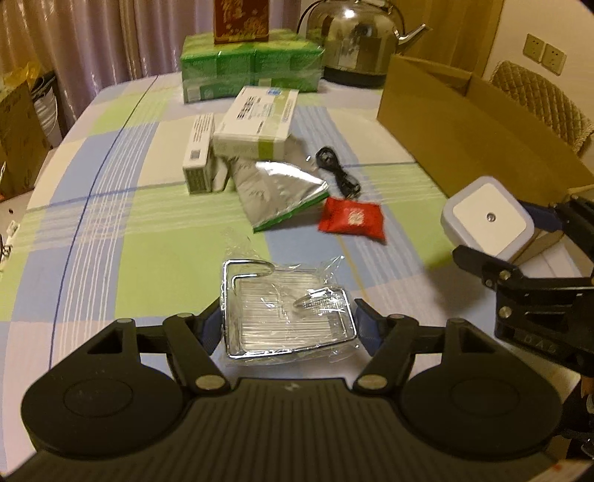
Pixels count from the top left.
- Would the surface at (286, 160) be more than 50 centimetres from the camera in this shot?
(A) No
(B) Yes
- (A) No
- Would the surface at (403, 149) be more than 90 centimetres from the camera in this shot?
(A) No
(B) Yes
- (A) No
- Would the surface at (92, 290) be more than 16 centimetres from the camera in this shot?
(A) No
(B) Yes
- (B) Yes
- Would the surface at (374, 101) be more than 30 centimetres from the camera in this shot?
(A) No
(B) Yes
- (B) Yes
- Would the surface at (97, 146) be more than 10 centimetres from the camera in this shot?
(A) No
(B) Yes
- (B) Yes
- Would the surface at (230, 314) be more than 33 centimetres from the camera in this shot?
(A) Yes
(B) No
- (B) No
